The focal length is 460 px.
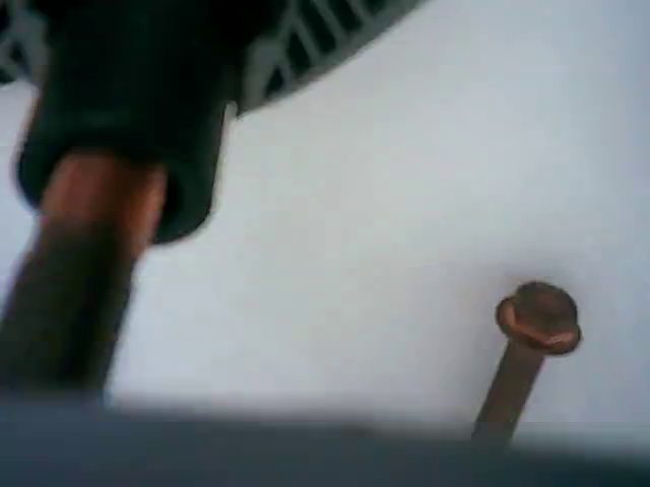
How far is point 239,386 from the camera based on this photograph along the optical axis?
0.219 m

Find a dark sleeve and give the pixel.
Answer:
(122, 111)

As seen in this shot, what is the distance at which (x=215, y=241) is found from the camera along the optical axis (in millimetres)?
252

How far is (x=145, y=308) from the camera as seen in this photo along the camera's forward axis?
225mm
